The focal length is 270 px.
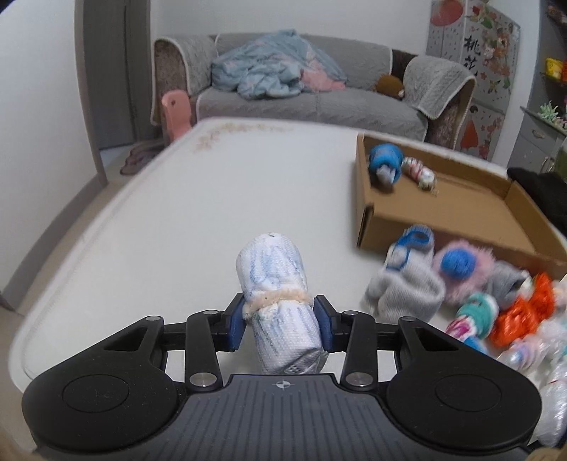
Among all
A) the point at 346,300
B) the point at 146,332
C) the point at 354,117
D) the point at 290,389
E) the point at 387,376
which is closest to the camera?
the point at 290,389

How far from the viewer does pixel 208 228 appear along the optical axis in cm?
27.6

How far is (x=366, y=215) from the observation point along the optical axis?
0.246 metres

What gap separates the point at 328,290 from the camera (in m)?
0.223

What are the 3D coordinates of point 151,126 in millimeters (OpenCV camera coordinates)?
(-999, -873, 1710)

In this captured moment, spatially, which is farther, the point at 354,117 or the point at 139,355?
the point at 354,117

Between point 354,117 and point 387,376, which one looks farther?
point 354,117

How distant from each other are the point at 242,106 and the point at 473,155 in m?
1.521

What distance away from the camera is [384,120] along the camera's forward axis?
3.702 ft

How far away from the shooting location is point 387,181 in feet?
1.077

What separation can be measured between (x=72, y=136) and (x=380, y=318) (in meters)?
1.422

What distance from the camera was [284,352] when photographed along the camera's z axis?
0.115 meters

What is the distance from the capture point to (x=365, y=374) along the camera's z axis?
6.1 centimetres

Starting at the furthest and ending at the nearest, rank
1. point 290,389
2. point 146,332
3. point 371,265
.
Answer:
1. point 371,265
2. point 146,332
3. point 290,389

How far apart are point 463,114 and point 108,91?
2.347 metres

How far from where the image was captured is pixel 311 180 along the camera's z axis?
367 millimetres

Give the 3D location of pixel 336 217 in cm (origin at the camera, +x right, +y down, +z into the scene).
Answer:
(6.2, -2.7, 30.3)

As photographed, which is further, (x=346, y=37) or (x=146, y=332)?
(x=346, y=37)

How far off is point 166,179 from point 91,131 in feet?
3.933

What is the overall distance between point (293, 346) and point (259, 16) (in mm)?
1971

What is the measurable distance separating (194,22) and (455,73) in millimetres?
1694

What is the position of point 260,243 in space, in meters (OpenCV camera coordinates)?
(-0.013, 0.002, 0.154)

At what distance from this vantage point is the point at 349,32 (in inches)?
53.32
